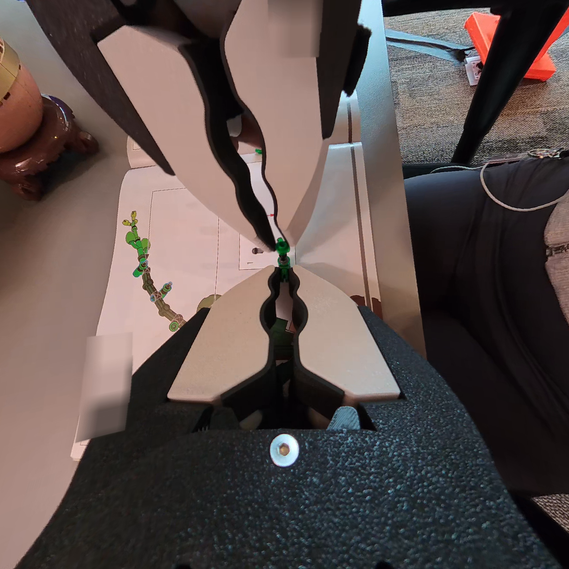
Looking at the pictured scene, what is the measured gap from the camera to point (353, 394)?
6.4 cm

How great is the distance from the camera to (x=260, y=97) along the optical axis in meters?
0.077

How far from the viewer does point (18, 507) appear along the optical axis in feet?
0.431

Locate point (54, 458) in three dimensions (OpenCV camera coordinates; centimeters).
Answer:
(-13.1, 9.9, 13.6)

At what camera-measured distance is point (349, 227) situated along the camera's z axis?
15.0cm

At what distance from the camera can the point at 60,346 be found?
0.510 feet

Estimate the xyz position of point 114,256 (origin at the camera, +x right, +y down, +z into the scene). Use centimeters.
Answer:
(-12.0, -2.0, 16.9)

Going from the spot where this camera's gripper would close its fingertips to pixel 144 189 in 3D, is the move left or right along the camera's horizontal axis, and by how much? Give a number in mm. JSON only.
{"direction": "left", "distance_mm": 105}

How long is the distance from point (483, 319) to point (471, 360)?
4.2cm

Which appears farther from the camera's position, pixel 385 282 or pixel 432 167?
pixel 432 167

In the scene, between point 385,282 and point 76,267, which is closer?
point 385,282

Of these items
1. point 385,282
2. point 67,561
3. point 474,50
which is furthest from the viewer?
point 474,50

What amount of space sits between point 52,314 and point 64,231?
6.4cm

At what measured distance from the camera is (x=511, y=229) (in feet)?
0.711

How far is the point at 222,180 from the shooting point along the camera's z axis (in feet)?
0.315

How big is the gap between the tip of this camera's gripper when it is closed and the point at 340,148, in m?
0.097

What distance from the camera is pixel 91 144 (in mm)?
190

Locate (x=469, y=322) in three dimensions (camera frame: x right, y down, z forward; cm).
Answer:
(18.7, 3.8, 24.1)

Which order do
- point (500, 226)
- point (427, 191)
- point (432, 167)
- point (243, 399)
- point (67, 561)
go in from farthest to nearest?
point (432, 167), point (427, 191), point (500, 226), point (243, 399), point (67, 561)

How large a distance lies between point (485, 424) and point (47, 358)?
0.349m

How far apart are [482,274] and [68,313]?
0.345 m

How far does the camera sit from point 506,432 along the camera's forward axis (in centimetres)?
21.0

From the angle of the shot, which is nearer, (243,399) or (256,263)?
(243,399)

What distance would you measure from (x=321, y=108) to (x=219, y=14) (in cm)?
4.6

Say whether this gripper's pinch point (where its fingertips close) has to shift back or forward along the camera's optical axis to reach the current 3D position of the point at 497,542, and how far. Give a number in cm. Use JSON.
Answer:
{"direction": "back", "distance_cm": 10.6}

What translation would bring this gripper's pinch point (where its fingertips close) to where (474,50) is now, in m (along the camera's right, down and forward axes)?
(0.804, -0.982, 0.868)

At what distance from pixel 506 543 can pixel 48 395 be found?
0.699 feet
